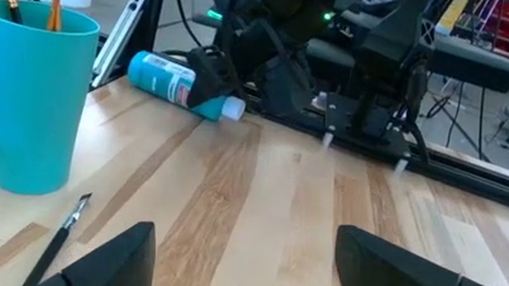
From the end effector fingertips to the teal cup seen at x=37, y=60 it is 0.21 meters.
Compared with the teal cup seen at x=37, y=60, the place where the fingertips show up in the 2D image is lower.
